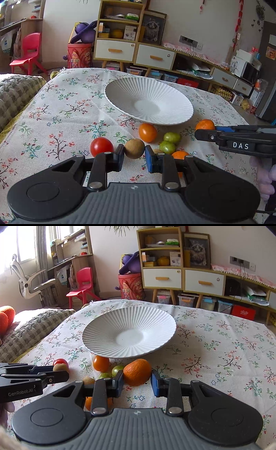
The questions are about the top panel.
<question>Tell me how far it is between the red tomato near <101, 146> and the small brown fruit near <134, 148>. Measure in metres. Answer in JSON.</question>
<answer>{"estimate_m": 0.052}</answer>
<question>Let me know the depth of the orange tomato near <147, 132>. Measure in metres. Answer in JSON.</question>
<answer>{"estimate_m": 0.219}</answer>
<question>Give the depth of the spot at pixel <178, 113> relative to the camera. Measure in metres. Answer in JSON.</question>
<answer>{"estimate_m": 0.279}</answer>
<question>What distance separates the spot at pixel <161, 55> from the orange tomato near <147, 132> in metres? Answer in JSON.</question>
<answer>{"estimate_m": 1.105}</answer>
<question>Could you estimate how far the small brown fruit near <134, 148> is from the camera in metres? Answer in JSON.</question>
<answer>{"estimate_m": 0.137}</answer>
